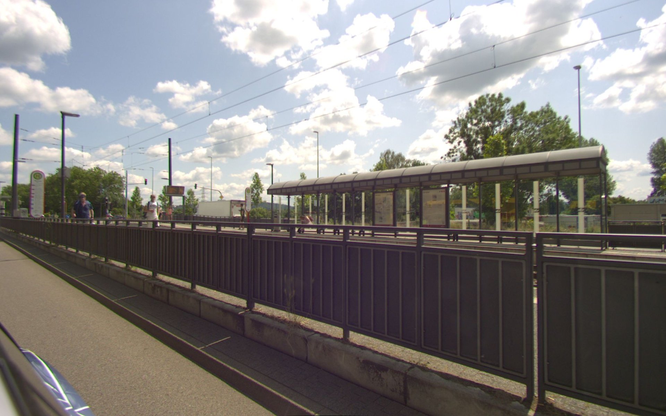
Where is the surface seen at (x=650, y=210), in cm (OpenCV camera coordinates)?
(4259, 51, 4565)

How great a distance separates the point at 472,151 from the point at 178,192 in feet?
116

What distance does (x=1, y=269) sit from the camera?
9478mm

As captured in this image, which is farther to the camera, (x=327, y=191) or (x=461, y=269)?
(x=327, y=191)

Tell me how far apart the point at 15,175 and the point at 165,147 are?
11.8 m

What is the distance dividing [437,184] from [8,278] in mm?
14897

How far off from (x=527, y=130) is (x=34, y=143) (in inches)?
2106

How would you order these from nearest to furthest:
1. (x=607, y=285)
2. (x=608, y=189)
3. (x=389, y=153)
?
(x=607, y=285), (x=608, y=189), (x=389, y=153)

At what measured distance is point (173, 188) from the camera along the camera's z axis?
32.6 metres

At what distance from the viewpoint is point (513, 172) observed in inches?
473

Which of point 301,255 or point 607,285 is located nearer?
point 607,285

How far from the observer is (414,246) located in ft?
42.5

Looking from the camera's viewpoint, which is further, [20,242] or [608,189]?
[20,242]

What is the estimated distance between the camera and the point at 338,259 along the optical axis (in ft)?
39.7

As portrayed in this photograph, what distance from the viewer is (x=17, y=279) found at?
25.5ft

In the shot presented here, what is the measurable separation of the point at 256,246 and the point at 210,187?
51434 millimetres

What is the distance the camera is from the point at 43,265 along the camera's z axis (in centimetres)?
945

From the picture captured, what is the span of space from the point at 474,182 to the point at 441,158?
34608 millimetres

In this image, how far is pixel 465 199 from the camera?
1494 centimetres

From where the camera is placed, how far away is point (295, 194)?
2249 centimetres

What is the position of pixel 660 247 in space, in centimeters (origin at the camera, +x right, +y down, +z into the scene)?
(1035, 123, 1076)

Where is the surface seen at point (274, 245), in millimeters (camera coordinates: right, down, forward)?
(-2698, 1914, 17354)

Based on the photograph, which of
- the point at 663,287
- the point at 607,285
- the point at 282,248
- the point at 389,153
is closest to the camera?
the point at 663,287
